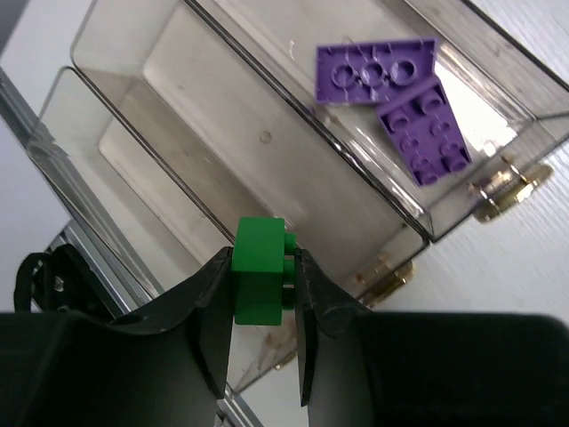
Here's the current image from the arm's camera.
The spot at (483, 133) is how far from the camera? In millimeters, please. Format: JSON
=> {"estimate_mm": 198}
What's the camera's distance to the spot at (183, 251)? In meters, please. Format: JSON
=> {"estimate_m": 0.292}
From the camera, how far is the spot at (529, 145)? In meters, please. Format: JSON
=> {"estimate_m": 0.162}
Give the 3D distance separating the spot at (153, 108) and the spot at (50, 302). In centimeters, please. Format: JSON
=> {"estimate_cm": 23.6}
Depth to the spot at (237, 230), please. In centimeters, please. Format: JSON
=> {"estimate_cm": 14.7}
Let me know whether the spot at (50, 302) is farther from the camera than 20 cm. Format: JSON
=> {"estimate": true}
